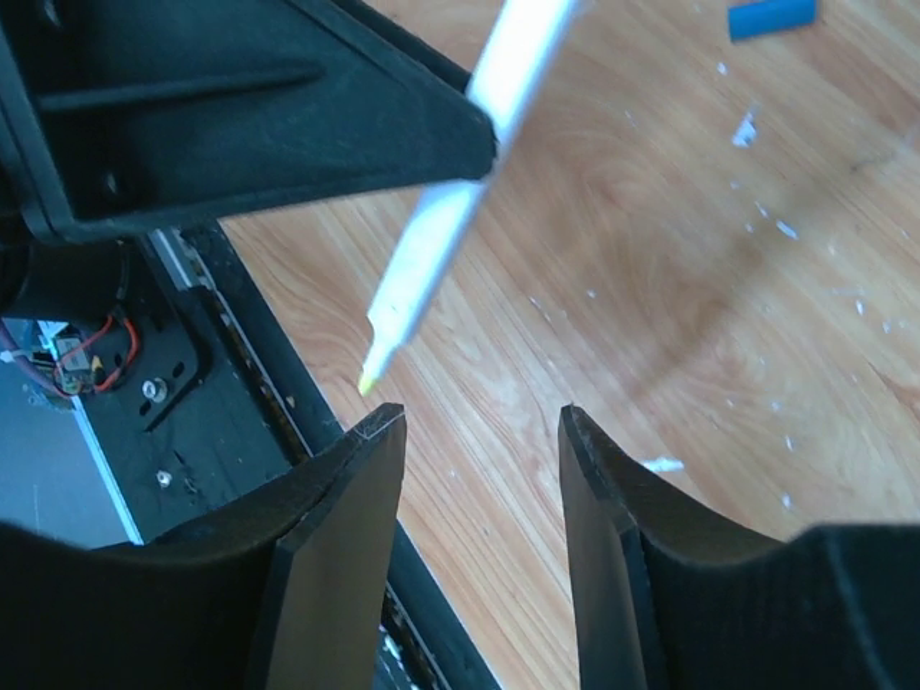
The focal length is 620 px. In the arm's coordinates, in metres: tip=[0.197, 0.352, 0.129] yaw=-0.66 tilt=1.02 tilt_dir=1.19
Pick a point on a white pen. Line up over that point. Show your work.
White pen: at (429, 243)
Where the gripper would land: (609, 414)
Offset right in the picture ≈ -0.001 m
Offset up in the picture ≈ 0.039 m
Picture right, in the arm's axes = (cos(yaw), sin(yaw)) = (cos(-0.66), sin(-0.66)) = (0.790, -0.613)
Picture up, in the arm's axes = (-sin(yaw), cos(yaw)) = (0.613, 0.790)
Move = offset right × picture right + offset up × picture up = -0.001 × (0.790, -0.613) + 0.039 × (0.613, 0.790) = (0.023, 0.031) m
New position = tip + move = (0.197, 0.352) + (0.023, 0.031) = (0.220, 0.383) m
Distance to move = √(0.023² + 0.031²) = 0.039 m
Lined up already (within 0.02 m)? 0.039 ≥ 0.02, so no
